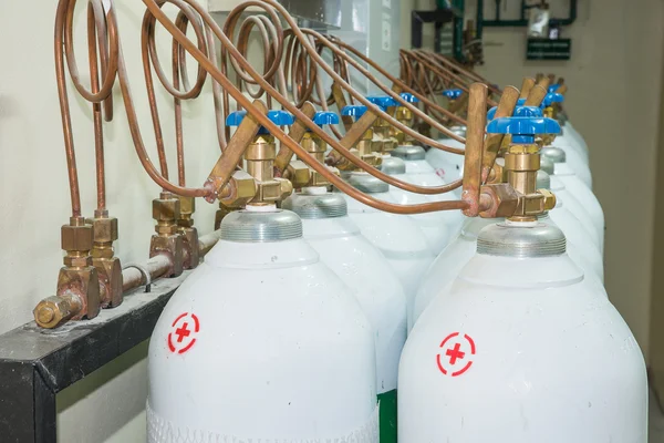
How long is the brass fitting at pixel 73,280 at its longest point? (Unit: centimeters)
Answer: 10
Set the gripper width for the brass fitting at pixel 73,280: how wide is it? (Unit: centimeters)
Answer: 4
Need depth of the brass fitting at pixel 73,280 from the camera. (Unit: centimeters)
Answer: 116
